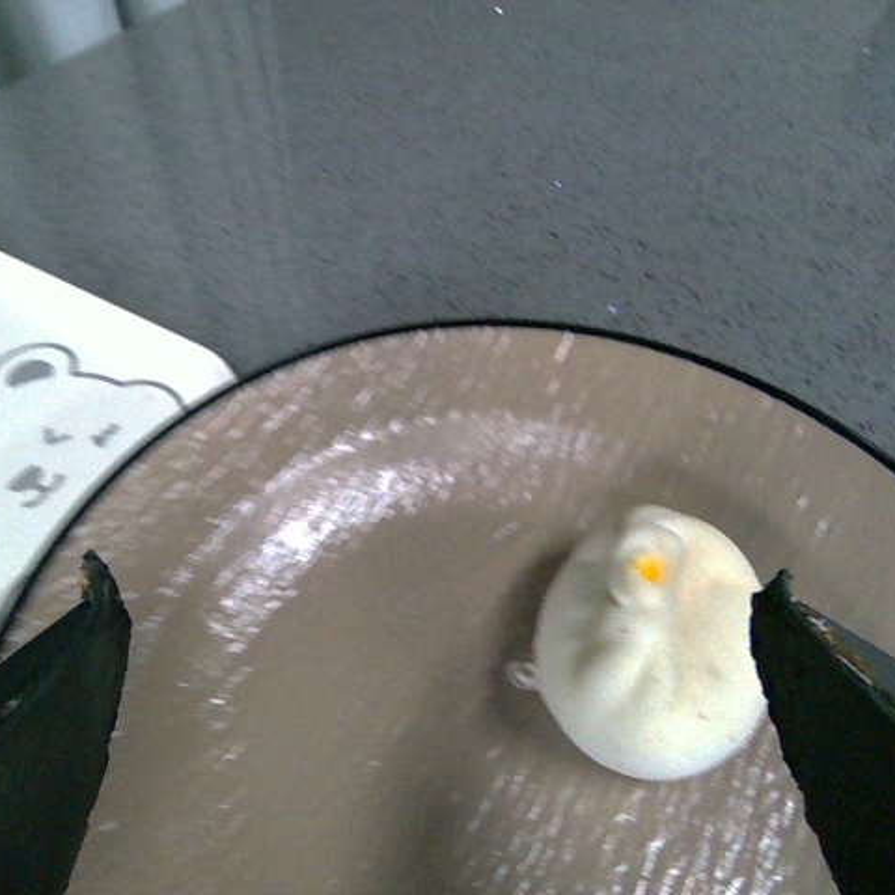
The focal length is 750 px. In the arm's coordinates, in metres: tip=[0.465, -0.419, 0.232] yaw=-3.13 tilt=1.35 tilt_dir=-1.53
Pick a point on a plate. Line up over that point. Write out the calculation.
Plate: at (336, 545)
Going straight down, the gripper lands at: (449, 833)
Offset right in the picture ≈ -0.023 m
Offset up in the picture ≈ 0.066 m
Picture right, in the arm's axes = (cos(yaw), sin(yaw)) = (cos(-3.13), sin(-3.13)) = (-1.000, -0.012)
Picture up, in the arm's axes = (-sin(yaw), cos(yaw)) = (0.012, -1.000)
Move = offset right × picture right + offset up × picture up = -0.023 × (-1.000, -0.012) + 0.066 × (0.012, -1.000) = (0.024, -0.066) m
New position = tip + move = (0.465, -0.419) + (0.024, -0.066) = (0.489, -0.485) m
Length of the move = √(0.024² + (-0.066)²) = 0.070 m
Lined up to begin with (within 0.02 m)? 0.070 ≥ 0.02, so no
